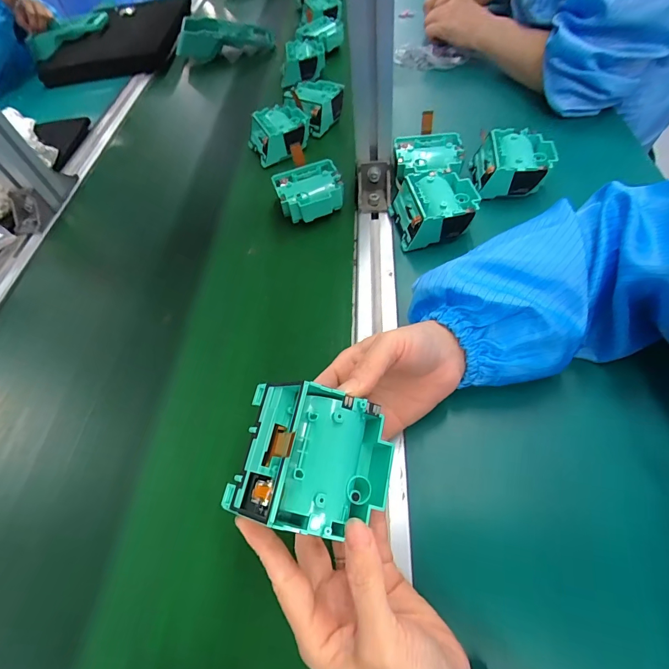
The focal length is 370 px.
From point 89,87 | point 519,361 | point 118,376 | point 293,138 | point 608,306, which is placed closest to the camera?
point 519,361

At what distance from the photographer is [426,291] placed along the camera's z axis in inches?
10.90

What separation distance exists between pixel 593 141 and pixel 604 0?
0.512 ft

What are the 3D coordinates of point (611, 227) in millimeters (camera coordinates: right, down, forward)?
(205, -79, 277)

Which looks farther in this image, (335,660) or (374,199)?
(374,199)

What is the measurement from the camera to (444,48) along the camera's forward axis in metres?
0.612

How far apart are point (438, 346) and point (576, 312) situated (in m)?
0.106

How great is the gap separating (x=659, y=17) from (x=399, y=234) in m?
0.349

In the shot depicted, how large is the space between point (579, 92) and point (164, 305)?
658 mm

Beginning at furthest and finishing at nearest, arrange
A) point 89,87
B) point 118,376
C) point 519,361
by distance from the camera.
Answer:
1. point 89,87
2. point 118,376
3. point 519,361

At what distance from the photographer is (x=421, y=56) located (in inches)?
24.03

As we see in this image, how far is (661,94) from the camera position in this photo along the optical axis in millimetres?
499

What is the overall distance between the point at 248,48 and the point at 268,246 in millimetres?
568

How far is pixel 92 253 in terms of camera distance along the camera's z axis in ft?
1.827

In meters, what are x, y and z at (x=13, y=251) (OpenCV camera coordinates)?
(-0.405, -0.105, 0.473)

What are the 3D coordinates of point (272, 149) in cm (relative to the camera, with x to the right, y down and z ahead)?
(-8.4, -25.0, 50.5)

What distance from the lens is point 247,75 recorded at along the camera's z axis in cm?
73.7

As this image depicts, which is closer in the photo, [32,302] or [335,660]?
[335,660]

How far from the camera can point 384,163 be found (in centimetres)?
42.4

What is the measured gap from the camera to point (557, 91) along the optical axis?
47.4 centimetres

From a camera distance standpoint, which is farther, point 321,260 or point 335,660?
point 321,260

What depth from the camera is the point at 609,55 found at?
427 mm

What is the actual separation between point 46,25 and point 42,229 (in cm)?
72.4
